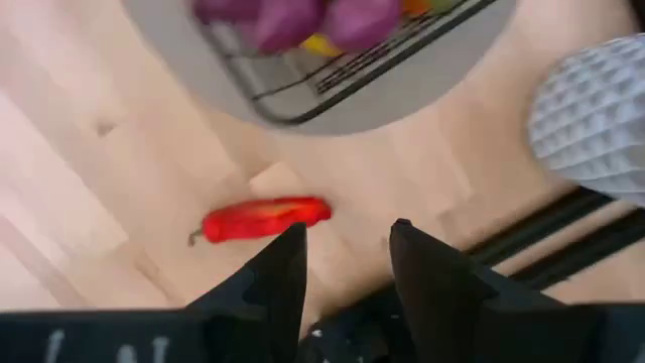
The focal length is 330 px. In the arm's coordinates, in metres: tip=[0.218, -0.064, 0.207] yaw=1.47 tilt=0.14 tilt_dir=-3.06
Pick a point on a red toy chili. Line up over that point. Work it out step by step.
Red toy chili: at (264, 218)
Where the gripper would land: (337, 151)
Error right in the image ≈ -0.071 m
Error up in the image ≈ -0.061 m
Image right, in the arm's axes = (cos(yaw), sin(yaw)) = (cos(1.47), sin(1.47)) = (0.101, 0.995)
Image up, in the arm's axes = (-sin(yaw), cos(yaw)) = (-0.995, 0.101)
Move = error right × image right + error up × image up = -0.071 × (0.101, 0.995) + (-0.061) × (-0.995, 0.101) = (0.054, -0.077) m
Target = tip + move = (0.218, -0.064) + (0.054, -0.077) = (0.272, -0.141) m
Distance to move = √(0.054² + (-0.077)²) = 0.094 m
Lined up before the move (within 0.02 m)? 0.094 ≥ 0.02, so no
